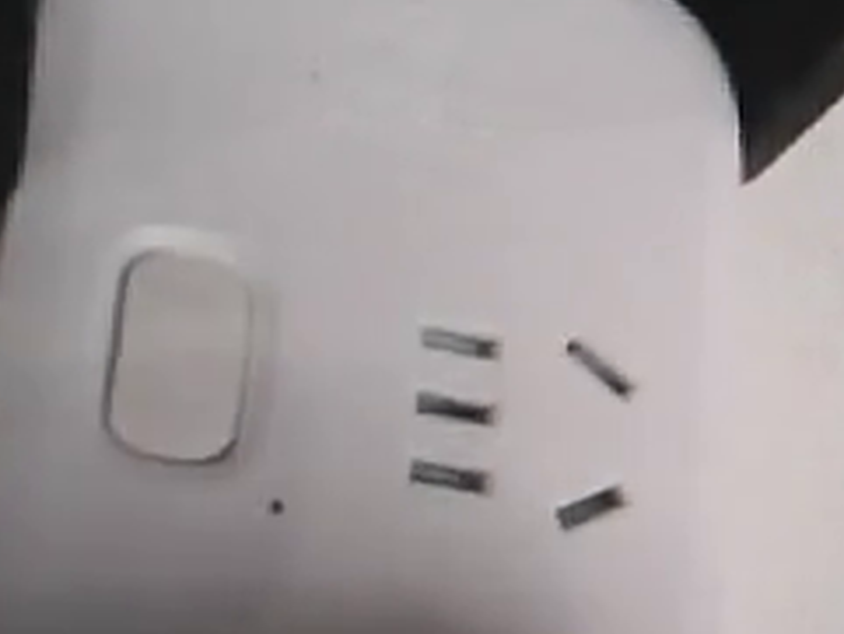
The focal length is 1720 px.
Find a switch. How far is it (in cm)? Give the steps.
Location: (176, 355)
Opposite edges: (168, 460), (191, 258)
Apparent span = √((191 − 168)² + (460 − 258)²) = 203 px
Physical span ≈ 1.7 cm
Distance = focal length × physical span / apparent span = 1720 × 1.7 / 203 = 14.4 cm
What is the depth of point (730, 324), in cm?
16.5
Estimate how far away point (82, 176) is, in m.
0.14
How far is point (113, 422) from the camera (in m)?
0.14
